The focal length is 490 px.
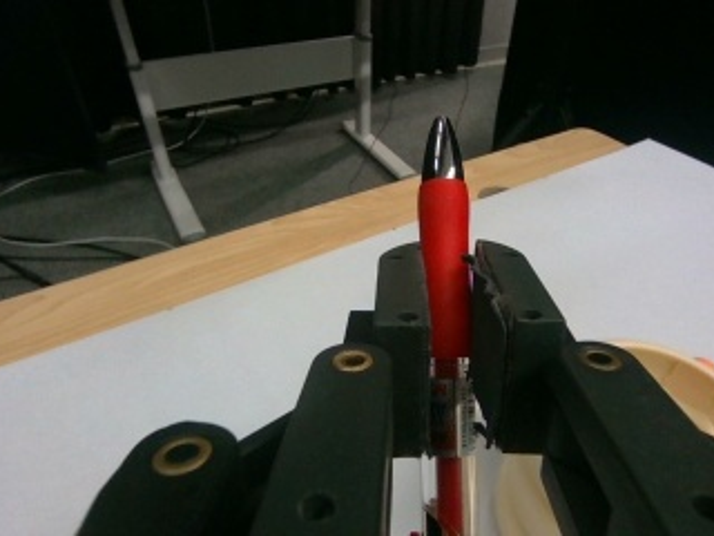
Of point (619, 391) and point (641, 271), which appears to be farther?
point (641, 271)

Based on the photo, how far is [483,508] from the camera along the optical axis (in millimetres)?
254

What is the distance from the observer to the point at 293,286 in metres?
0.393

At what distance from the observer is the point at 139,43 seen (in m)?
1.660

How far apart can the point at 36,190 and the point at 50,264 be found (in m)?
0.432

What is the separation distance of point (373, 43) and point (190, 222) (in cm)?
135.1

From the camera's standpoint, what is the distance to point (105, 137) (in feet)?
6.635

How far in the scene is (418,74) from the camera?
2.552m

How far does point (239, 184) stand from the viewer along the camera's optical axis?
1.738 m

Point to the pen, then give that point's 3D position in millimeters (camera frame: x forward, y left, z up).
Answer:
(445,253), at (99, -18, 3)

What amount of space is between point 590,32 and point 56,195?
1731mm

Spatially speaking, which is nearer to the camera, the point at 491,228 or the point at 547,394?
the point at 547,394

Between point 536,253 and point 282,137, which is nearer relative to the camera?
point 536,253

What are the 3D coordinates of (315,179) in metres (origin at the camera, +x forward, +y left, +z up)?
(1.764, 0.144, 0.316)

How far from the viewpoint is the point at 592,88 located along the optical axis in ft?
4.218

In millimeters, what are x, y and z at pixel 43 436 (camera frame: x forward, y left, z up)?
(297, 180, -98)

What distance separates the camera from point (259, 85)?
1705 mm
